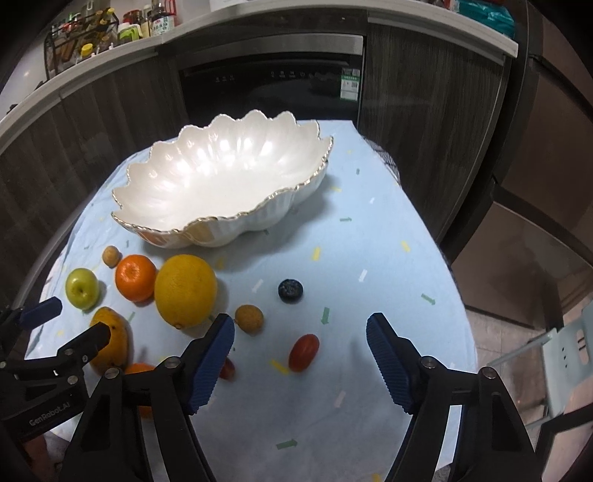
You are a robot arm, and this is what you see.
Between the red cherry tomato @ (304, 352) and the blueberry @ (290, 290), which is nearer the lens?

red cherry tomato

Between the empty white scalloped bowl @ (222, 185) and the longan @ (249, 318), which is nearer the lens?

longan

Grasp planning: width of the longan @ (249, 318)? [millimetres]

24

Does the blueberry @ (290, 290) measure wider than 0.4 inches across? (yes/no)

yes

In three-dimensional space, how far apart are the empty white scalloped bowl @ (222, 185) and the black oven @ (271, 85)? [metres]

0.396

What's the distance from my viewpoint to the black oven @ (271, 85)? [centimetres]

47.8

